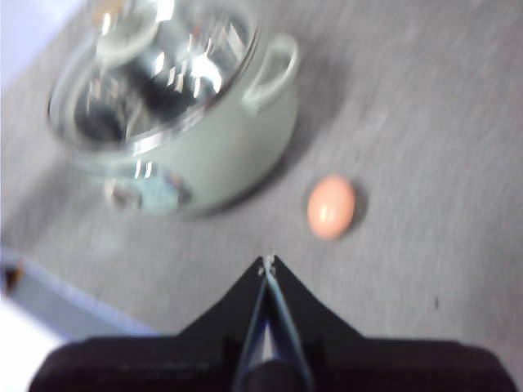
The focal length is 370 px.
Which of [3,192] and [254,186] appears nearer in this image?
[254,186]

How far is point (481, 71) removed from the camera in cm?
38.8

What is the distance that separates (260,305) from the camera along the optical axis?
0.101m

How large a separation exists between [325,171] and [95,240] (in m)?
0.300

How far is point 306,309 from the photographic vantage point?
91mm

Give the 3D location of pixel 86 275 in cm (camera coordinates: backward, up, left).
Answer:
(-44.2, -9.7, 21.6)

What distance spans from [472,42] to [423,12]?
0.274ft

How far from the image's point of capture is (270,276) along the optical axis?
0.365ft

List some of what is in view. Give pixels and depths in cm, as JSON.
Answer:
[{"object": "egg", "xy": [331, 205], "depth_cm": 33.2}]

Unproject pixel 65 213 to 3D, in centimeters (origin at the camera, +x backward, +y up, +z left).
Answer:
(-51.0, -2.6, 27.9)

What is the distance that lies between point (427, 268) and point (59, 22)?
0.952 m

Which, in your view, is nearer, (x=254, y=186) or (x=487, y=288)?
(x=487, y=288)

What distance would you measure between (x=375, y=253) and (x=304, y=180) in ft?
0.365

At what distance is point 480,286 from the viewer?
0.293 m

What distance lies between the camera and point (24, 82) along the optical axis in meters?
0.759

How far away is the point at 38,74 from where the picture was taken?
2.468 feet

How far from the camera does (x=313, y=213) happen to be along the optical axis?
34.2 cm

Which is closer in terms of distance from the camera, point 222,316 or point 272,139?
point 222,316
